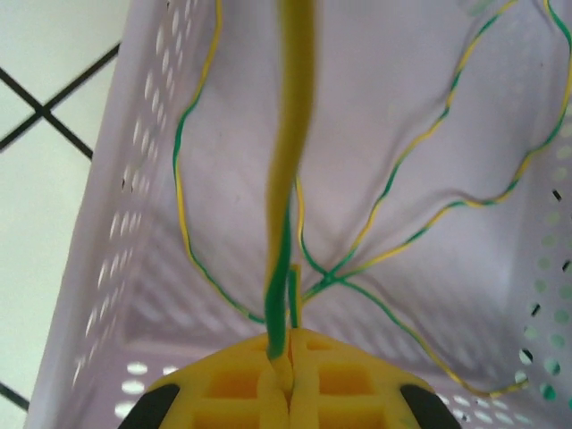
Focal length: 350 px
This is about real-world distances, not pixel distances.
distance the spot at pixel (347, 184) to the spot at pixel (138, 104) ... 12 cm.
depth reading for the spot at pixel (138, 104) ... 11 cm.
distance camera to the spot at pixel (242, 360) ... 7 cm.
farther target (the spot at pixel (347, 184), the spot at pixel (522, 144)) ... The spot at pixel (522, 144).
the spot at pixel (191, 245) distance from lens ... 17 cm.
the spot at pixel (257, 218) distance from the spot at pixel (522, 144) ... 19 cm.
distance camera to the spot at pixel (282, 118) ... 19 cm.
